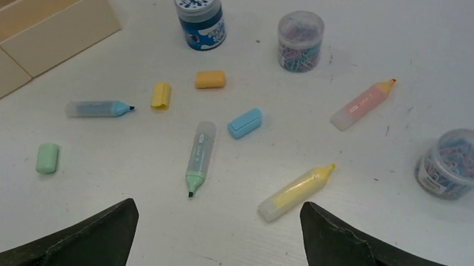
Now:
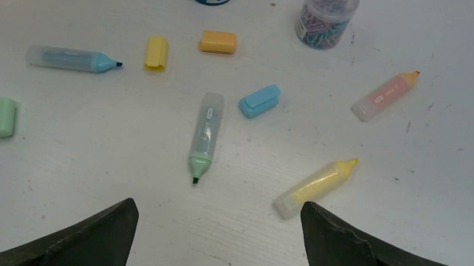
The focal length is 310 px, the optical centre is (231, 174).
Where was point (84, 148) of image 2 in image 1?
[106, 176]
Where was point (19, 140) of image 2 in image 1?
[60, 174]
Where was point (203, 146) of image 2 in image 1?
[196, 166]
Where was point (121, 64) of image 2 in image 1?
[133, 108]
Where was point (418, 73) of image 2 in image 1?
[394, 81]
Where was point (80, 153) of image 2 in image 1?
[103, 180]
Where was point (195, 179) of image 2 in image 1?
[191, 193]
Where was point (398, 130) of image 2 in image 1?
[377, 134]
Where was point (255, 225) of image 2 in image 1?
[243, 229]
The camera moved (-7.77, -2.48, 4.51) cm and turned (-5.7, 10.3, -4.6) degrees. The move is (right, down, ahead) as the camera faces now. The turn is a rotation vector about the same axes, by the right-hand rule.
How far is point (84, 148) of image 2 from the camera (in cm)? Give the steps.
Match in image 1: (106, 176)
Lens distortion: small
Corrected for the turn = (106, 176) rotated by (5.7, -10.3, 4.6) degrees = (36, 130)
Shift in x = 36 - 84 = -48 px
Pixels from centre = 36 - 231 = -195 px
Depth = (focal length × move right - pixels from centre × move ahead) / shift = (310 × (-7.77) - (-195) × 4.51) / (-48) = (-2408.7 - (-879.45)) / (-48) = -1529.25 / (-48) = 31.9 cm
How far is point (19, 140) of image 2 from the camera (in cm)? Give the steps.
Match in image 1: (60, 174)
Lens distortion: small
Corrected for the turn = (60, 174) rotated by (5.7, -10.3, 4.6) degrees = (-21, 123)
Shift in x = -21 - 19 = -40 px
Pixels from centre = -21 - 231 = -252 px
Depth = (focal length × move right - pixels from centre × move ahead) / shift = (310 × (-7.77) - (-252) × 4.51) / (-40) = (-2408.7 - (-1136.52)) / (-40) = -1272.18 / (-40) = 31.8 cm
